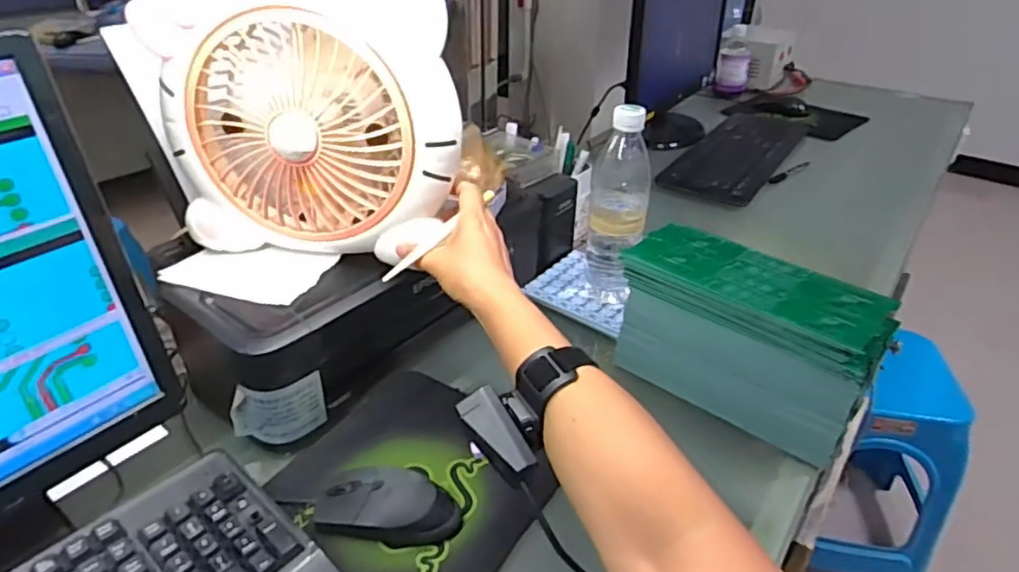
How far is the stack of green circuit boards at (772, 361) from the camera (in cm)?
61.4
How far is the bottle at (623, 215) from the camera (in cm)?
69.8
